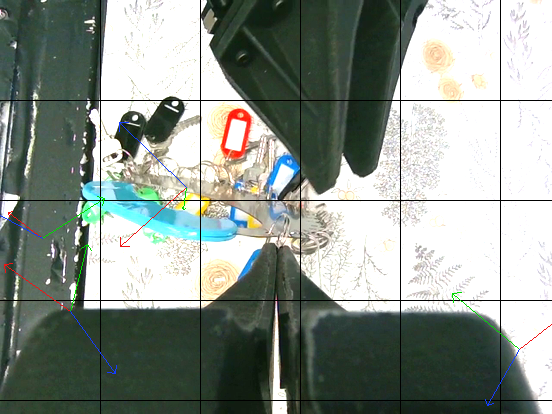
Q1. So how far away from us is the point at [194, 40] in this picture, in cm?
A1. About 31.7 cm

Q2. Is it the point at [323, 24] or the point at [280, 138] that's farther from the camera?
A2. The point at [280, 138]

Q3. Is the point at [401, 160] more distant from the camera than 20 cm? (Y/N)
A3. Y

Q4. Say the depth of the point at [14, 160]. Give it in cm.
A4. About 27.7 cm

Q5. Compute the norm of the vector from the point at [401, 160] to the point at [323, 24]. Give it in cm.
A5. About 23.9 cm

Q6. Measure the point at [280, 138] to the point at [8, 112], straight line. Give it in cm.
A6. About 26.1 cm

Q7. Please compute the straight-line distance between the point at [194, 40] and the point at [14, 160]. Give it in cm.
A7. About 18.8 cm

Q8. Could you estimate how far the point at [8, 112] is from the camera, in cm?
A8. About 27.8 cm

